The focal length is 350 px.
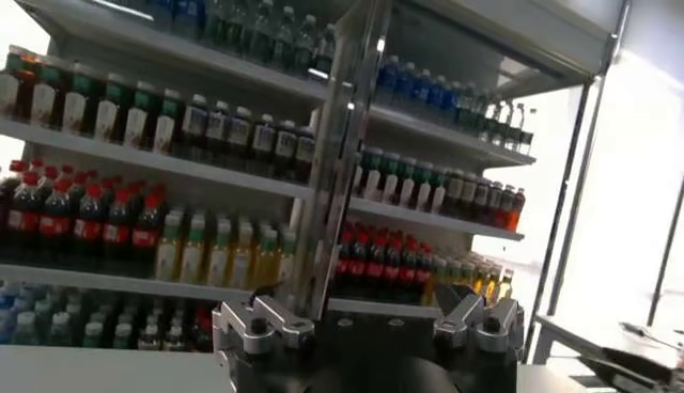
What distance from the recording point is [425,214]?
4.298ft

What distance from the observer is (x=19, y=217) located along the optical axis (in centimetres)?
88.0

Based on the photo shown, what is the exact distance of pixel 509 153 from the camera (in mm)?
1474

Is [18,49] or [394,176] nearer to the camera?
[18,49]

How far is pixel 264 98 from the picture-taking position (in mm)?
1321

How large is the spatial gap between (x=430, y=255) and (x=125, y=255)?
101.5cm

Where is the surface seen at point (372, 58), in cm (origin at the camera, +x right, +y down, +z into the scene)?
(9.0, -42.9, 104.9)

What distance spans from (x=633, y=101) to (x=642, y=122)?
18.5 cm

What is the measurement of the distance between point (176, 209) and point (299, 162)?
41.5cm

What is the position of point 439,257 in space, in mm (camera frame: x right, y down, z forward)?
(390, 221, 1410)

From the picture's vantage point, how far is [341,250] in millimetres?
1216

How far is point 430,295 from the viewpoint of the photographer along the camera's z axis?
1364 millimetres

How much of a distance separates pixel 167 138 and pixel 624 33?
2.902m

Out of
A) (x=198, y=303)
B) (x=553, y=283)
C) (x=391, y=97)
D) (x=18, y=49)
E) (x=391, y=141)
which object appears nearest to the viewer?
(x=18, y=49)

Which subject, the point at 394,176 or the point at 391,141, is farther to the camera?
the point at 391,141

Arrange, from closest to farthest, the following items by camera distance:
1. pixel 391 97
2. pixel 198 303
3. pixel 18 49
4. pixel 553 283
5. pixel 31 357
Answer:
pixel 31 357
pixel 18 49
pixel 198 303
pixel 391 97
pixel 553 283

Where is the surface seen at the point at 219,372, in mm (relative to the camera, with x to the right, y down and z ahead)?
(-183, 253, 523)

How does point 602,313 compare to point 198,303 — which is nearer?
point 198,303

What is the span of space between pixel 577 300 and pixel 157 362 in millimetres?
2749

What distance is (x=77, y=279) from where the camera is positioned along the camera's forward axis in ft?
3.026

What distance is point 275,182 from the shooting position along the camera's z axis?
1099 millimetres

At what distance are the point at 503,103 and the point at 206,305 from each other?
142.4 cm

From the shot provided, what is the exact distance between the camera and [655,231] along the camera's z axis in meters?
2.696
